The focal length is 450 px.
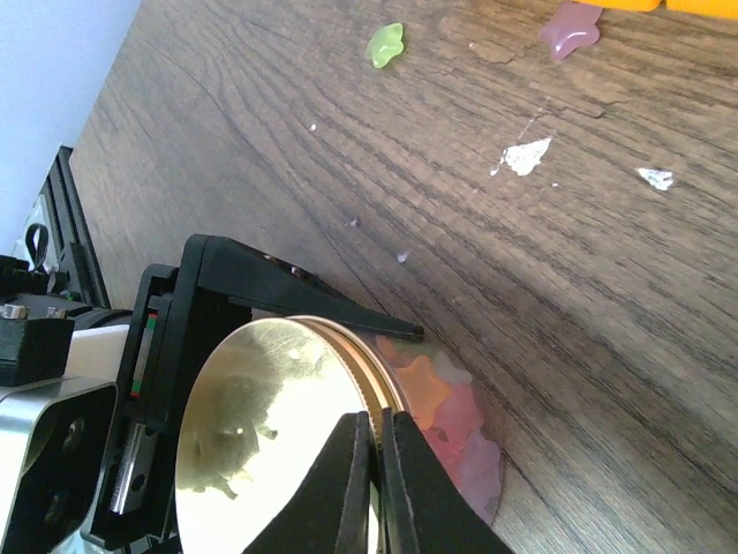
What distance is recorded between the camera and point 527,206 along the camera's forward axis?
15.5cm

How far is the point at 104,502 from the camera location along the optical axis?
155mm

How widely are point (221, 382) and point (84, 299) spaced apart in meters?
0.32

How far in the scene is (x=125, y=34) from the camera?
21.06 inches

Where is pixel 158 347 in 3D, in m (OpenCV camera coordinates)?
(-0.075, 0.026, 0.162)

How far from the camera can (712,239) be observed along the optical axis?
119mm

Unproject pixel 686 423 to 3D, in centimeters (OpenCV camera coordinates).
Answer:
(8.3, 3.8, 11.5)

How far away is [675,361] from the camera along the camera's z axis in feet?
0.39

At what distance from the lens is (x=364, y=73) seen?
223mm

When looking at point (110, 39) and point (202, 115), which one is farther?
point (110, 39)

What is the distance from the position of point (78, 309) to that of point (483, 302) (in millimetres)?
175

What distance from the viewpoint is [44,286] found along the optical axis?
251 mm

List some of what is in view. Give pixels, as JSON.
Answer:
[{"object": "clear jar", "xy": [456, 417]}]

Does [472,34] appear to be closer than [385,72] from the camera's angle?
Yes

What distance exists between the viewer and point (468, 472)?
0.14 meters

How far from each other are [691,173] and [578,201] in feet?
0.10

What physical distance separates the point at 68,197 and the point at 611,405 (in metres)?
0.57

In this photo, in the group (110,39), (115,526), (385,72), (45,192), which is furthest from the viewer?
(45,192)
